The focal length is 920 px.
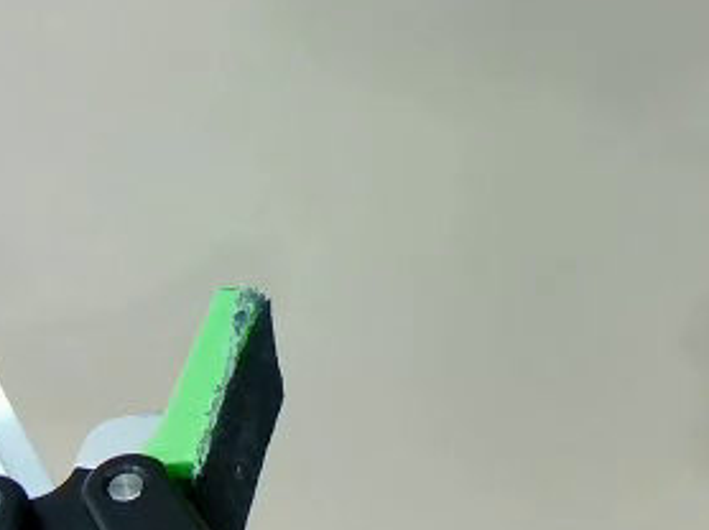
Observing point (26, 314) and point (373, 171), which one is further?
point (26, 314)

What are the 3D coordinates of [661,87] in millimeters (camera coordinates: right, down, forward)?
(100, -57, 287)

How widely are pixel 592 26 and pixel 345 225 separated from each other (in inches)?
4.24

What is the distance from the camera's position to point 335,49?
316 mm

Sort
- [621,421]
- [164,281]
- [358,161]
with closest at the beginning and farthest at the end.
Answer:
[621,421] < [358,161] < [164,281]

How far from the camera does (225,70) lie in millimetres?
327

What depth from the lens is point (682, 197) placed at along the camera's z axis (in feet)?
0.94

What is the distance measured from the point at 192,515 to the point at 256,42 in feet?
0.83

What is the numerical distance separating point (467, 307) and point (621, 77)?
9.2cm

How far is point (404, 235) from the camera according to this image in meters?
0.31

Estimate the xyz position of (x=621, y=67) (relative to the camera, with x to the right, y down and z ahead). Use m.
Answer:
(0.087, -0.065, 0.290)

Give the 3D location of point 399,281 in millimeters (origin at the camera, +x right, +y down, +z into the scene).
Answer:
(15, 6, 312)

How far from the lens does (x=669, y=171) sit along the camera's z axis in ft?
0.94

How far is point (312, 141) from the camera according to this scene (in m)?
0.32

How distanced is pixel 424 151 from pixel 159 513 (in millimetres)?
227

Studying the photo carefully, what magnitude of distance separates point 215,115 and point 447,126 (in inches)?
3.35

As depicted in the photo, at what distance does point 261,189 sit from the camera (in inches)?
12.78

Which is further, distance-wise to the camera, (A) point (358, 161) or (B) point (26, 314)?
(B) point (26, 314)

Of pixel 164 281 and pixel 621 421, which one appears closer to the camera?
pixel 621 421

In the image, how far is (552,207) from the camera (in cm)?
29.8

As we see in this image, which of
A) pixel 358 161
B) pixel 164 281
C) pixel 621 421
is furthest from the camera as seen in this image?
pixel 164 281

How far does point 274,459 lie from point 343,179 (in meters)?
0.10

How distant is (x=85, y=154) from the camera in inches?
13.54
